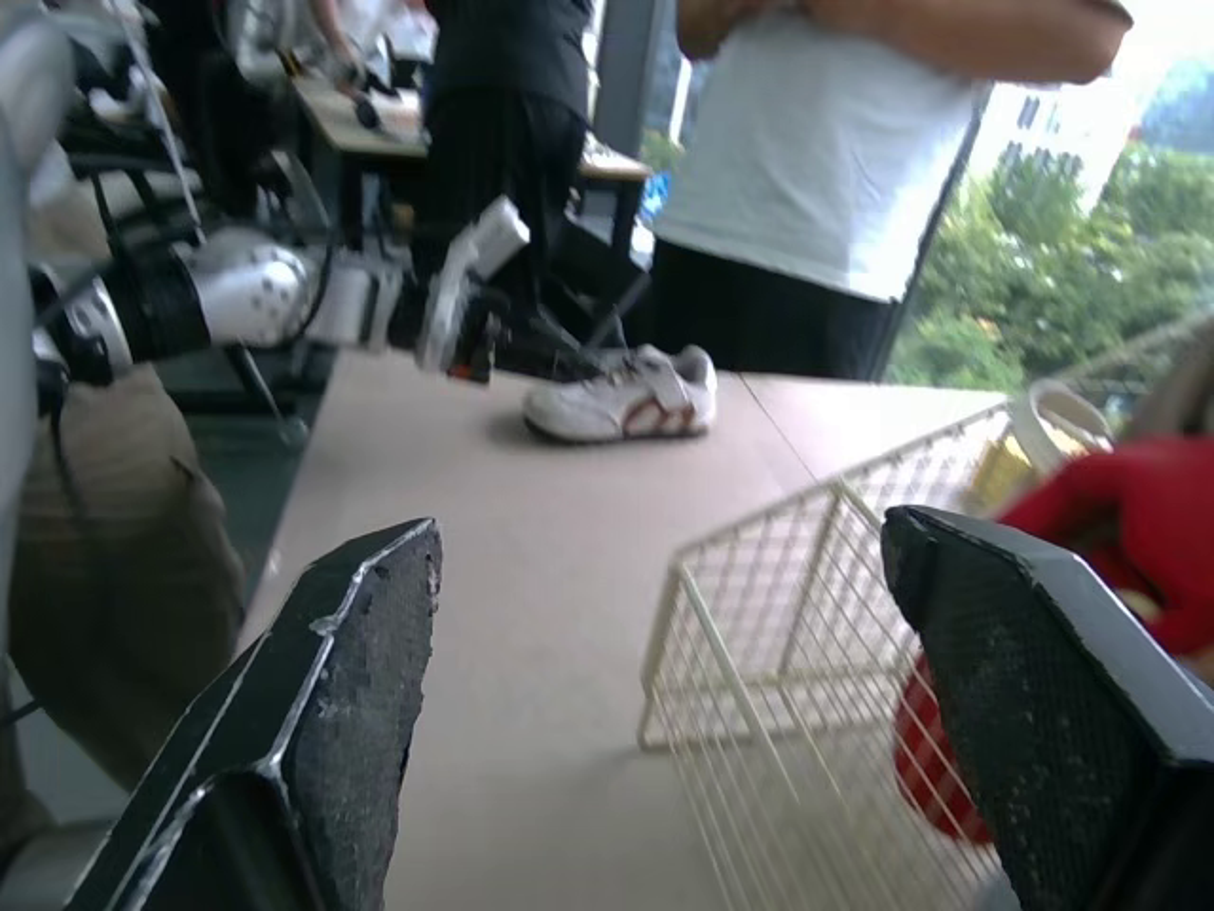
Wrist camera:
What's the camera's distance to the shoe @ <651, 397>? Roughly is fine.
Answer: 23 in or so.
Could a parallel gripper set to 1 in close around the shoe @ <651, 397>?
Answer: no
